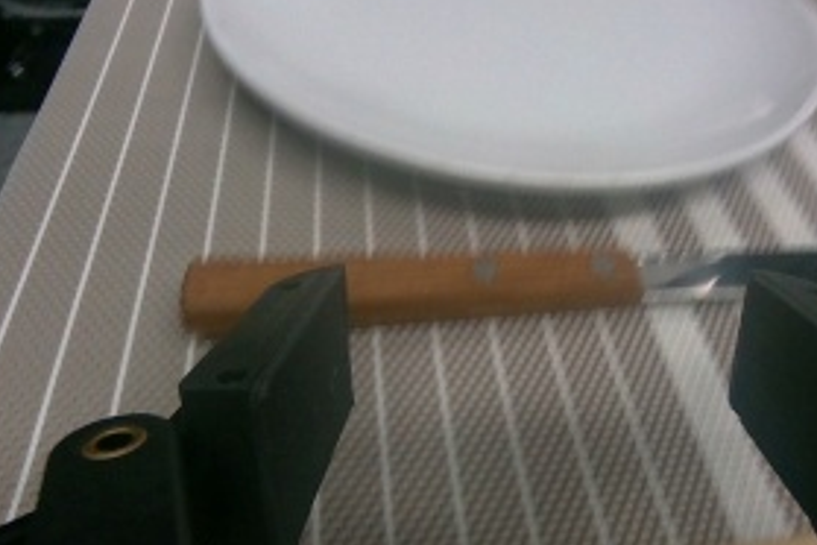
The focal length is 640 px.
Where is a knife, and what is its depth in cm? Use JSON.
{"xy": [449, 285], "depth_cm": 13.7}
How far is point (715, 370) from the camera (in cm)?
14.2
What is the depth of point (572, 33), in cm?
22.5
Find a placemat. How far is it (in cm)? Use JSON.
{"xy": [549, 455], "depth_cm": 12.6}
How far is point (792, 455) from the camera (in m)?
0.09
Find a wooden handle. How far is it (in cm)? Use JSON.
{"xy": [405, 288], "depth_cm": 13.5}
